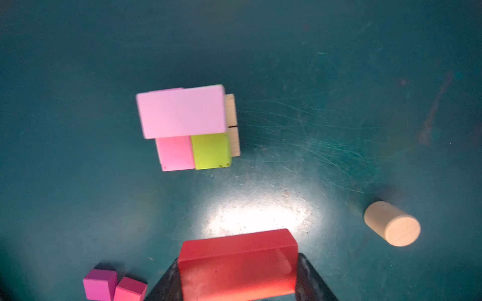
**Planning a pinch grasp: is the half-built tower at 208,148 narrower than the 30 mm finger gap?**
no

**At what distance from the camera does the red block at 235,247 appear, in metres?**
Roughly 0.084 m from the viewpoint.

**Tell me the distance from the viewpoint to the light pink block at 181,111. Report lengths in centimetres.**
Approximately 12.1 cm.

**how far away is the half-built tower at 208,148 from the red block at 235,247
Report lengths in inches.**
That's roughly 3.1 in.

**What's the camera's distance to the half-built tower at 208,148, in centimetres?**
14.0 cm, roughly.

